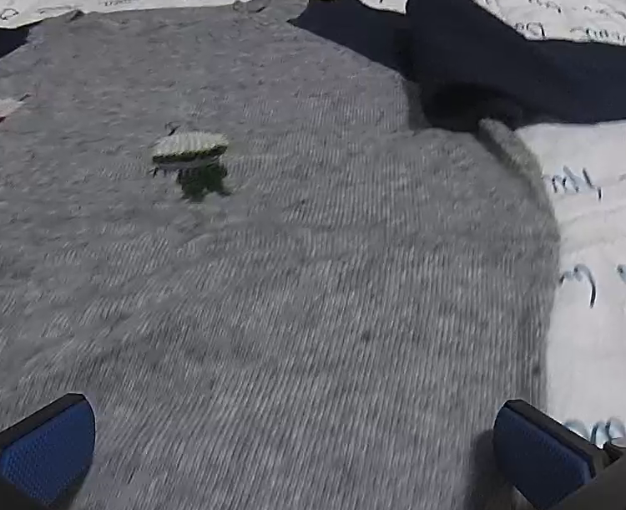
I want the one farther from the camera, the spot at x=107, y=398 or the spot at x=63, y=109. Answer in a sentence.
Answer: The spot at x=63, y=109 is further away.
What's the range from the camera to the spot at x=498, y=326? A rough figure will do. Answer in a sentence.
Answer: I'd estimate 18 centimetres.
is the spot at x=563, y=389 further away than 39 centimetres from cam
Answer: No.
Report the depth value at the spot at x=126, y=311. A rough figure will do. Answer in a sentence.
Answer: It's about 18 centimetres away.
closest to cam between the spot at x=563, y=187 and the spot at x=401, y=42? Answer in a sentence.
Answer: That's the spot at x=563, y=187.
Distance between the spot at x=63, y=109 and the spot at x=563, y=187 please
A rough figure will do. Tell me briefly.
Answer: Just about 25 centimetres.
